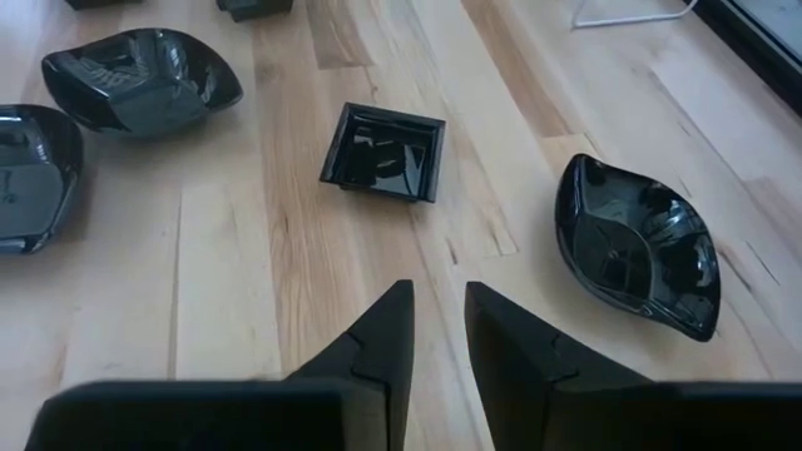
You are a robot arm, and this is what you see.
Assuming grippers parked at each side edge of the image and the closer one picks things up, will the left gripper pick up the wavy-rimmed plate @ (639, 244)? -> No
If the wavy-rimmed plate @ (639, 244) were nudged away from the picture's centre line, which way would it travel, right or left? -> Right
